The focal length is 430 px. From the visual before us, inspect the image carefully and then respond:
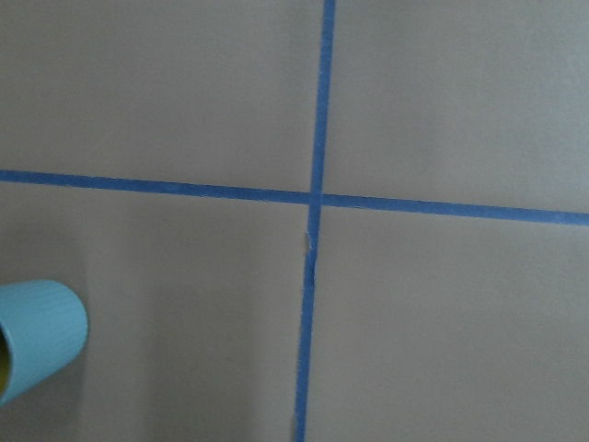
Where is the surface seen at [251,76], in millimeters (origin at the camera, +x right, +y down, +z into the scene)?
(-37, -121, 361)

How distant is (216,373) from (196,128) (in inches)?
8.13

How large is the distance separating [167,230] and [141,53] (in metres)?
0.153

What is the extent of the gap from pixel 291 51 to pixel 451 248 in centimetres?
21.3

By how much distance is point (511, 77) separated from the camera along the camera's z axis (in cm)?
35.6

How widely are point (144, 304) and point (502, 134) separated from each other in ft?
1.089

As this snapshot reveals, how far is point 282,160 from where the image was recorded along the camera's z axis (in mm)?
359

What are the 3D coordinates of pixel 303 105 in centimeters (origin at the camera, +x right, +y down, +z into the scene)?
(0.6, -9.6, 35.9)

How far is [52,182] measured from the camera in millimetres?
362

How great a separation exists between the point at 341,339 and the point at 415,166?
0.515 feet

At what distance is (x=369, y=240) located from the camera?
1.167ft

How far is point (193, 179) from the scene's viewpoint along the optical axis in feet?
1.180

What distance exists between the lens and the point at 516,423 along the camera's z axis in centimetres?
35.0

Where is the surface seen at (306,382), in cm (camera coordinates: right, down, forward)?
(0.9, 13.6, 35.4)

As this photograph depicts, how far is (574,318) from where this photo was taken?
351mm

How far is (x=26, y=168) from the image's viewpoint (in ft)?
1.189

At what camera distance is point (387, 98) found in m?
0.358

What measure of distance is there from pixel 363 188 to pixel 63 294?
0.259 m
